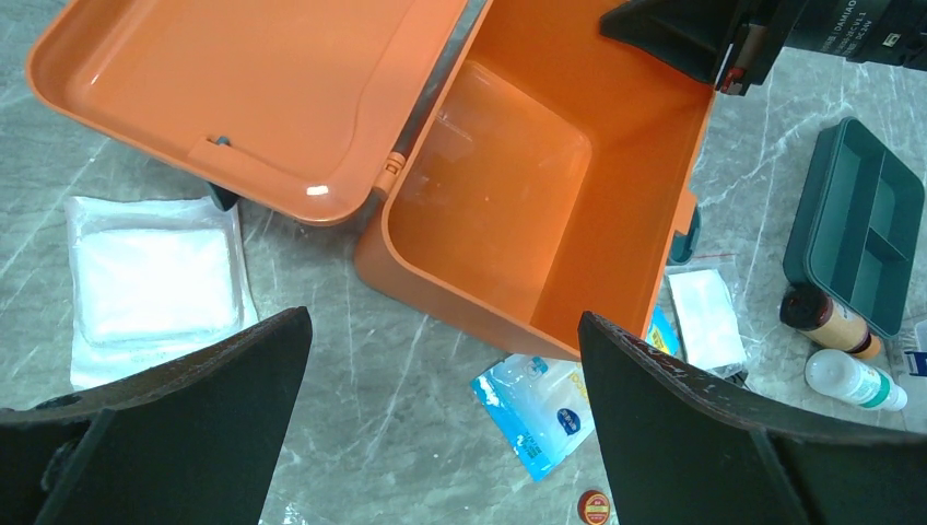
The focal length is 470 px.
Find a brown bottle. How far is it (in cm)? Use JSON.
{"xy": [829, 323], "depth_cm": 44.3}
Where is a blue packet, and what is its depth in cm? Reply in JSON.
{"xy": [529, 391], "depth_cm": 36.1}
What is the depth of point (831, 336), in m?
0.451
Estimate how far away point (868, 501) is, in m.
0.047
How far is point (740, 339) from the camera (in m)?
0.446
